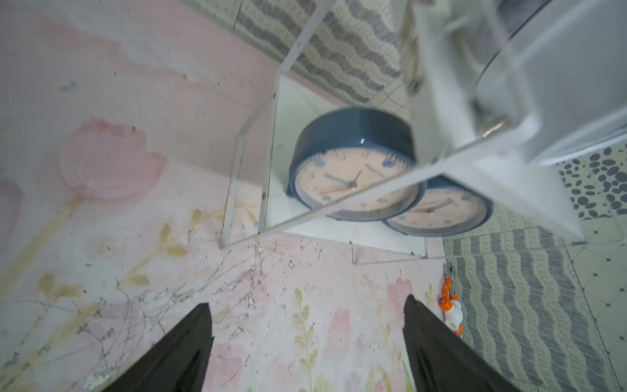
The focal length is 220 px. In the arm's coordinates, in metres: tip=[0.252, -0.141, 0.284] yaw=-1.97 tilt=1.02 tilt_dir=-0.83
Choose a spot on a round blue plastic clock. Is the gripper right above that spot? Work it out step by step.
Round blue plastic clock: pixel (353, 149)
Spot straight below the gripper: (195, 301)
Offset right in the picture ≈ 0.045 m
Offset up in the picture ≈ 0.101 m
Picture right, in the arm's axes = (cos(yaw), sin(yaw)) = (cos(-1.97), sin(-1.97)) = (-0.389, -0.921)
Picture up, in the arm's axes = (-sin(yaw), cos(yaw)) = (0.921, -0.389)
Move = offset right × picture right + offset up × picture up = 0.045 × (-0.389, -0.921) + 0.101 × (0.921, -0.389) = (0.076, -0.081) m
Target = tip + move = (0.252, -0.141) + (0.076, -0.081) = (0.328, -0.222) m
Length of the move = √(0.076² + (-0.081)²) = 0.111 m
Lined up (within 0.02 m)? 0.111 ≥ 0.02, so no
